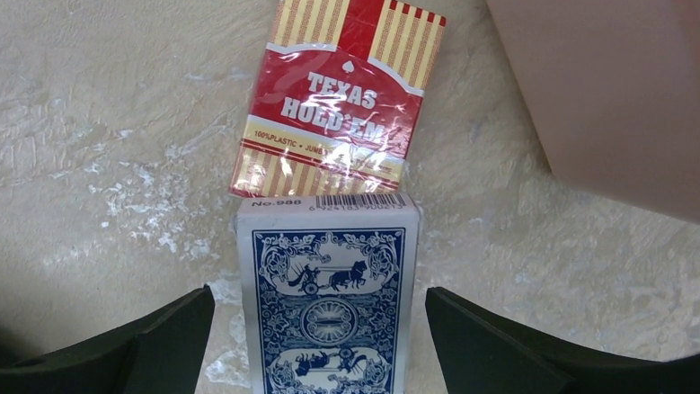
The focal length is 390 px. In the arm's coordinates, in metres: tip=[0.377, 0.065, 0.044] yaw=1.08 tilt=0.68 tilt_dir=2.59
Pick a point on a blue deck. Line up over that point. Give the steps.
Blue deck: pixel (327, 315)
Spot straight below the gripper: (319, 293)
Offset right in the image ≈ 0.003 m
Offset up in the image ≈ -0.010 m
Image right, in the arm's axes = (cos(yaw), sin(yaw)) = (cos(1.08), sin(1.08)) = (0.471, 0.882)
Image up, in the arm's axes = (-sin(yaw), cos(yaw)) = (-0.882, 0.471)
Move = offset right · image right + offset up · image up = 0.003 · (0.471, 0.882) + (-0.010) · (-0.882, 0.471) = (0.010, -0.002) m
New position = tip + move = (0.377, 0.065) + (0.010, -0.002) = (0.387, 0.063) m
Distance to move = √(0.010² + (-0.002)²) = 0.010 m
Lined up before the move (within 0.02 m)? 0.010 < 0.02, so yes
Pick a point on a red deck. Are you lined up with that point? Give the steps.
Red deck: pixel (333, 102)
Spot straight below the gripper: (319, 293)
Offset right in the image ≈ 0.007 m
Offset up in the image ≈ 0.073 m
Image right, in the arm's axes = (cos(yaw), sin(yaw)) = (cos(1.08), sin(1.08)) = (0.471, 0.882)
Image up, in the arm's axes = (-sin(yaw), cos(yaw)) = (-0.882, 0.471)
Move = offset right · image right + offset up · image up = 0.007 · (0.471, 0.882) + 0.073 · (-0.882, 0.471) = (-0.061, 0.041) m
New position = tip + move = (0.377, 0.065) + (-0.061, 0.041) = (0.316, 0.106) m
Distance to move = √((-0.061)² + 0.041²) = 0.073 m
Lined up (within 0.02 m)? 0.073 ≥ 0.02, so no
